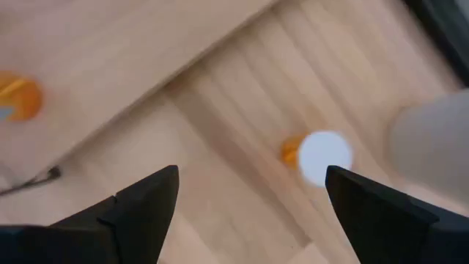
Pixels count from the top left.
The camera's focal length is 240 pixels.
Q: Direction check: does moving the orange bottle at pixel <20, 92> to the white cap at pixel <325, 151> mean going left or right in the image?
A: right
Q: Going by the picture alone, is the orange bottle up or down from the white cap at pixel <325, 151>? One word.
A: up
